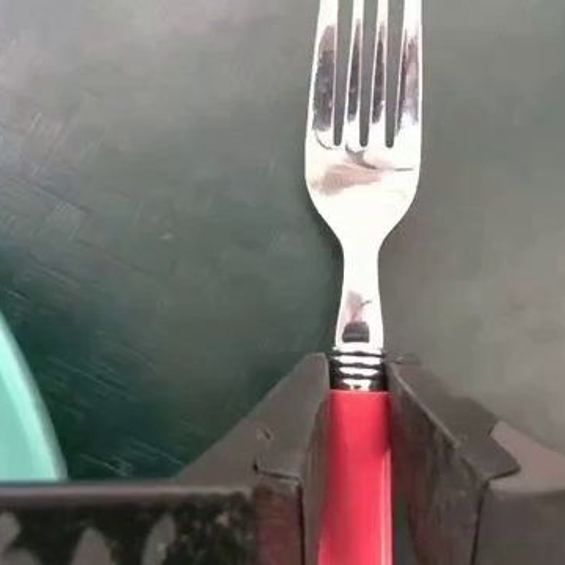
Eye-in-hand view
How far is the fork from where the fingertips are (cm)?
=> The fingertips are 5.0 centimetres from the fork.
